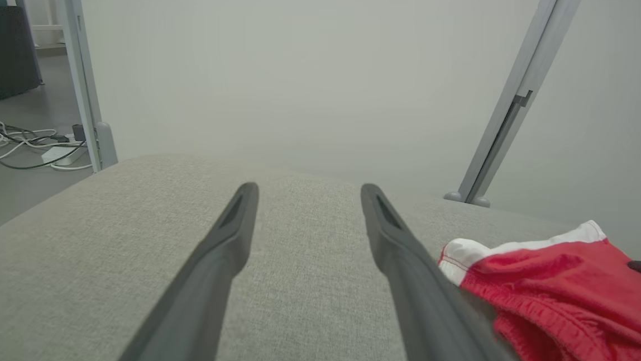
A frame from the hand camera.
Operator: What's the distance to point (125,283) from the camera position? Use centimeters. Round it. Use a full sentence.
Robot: The distance from the camera to point (125,283) is 20 cm.
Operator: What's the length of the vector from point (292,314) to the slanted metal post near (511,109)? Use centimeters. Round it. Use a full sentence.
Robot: The 3D distance between point (292,314) and the slanted metal post near (511,109) comes to 64 cm.
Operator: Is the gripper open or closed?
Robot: The gripper is open, with a gap between its two fingers.
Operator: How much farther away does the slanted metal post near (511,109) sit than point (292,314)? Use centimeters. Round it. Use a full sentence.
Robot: Compared with point (292,314), the slanted metal post near (511,109) is farther from the lens by 39 cm.
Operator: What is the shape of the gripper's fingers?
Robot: They are long and narrow, with rounded tips.
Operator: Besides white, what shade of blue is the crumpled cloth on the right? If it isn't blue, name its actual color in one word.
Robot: Red
